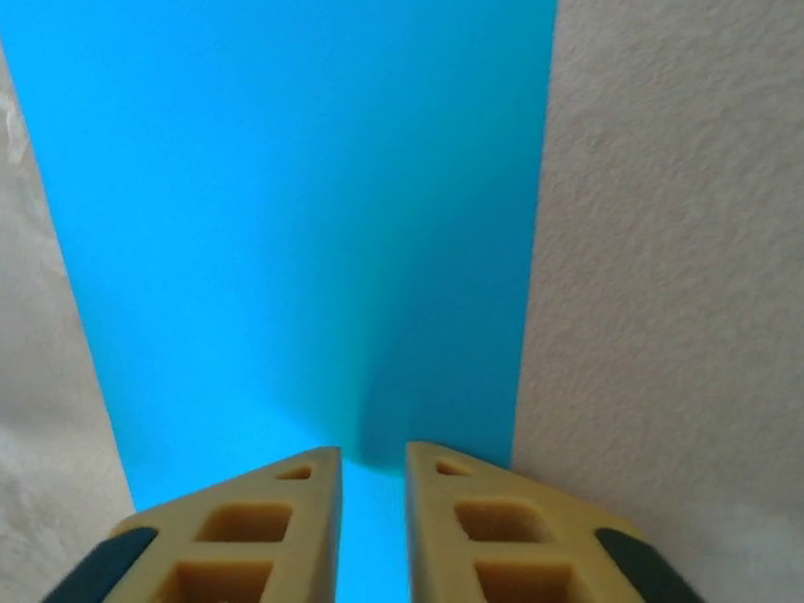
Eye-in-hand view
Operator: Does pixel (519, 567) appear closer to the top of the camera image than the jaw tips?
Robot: no
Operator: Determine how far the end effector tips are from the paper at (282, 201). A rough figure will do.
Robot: ~0.05 m
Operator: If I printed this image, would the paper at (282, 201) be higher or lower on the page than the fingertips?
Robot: higher
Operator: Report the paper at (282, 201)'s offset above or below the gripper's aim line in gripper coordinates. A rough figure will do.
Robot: up by 0.04 m
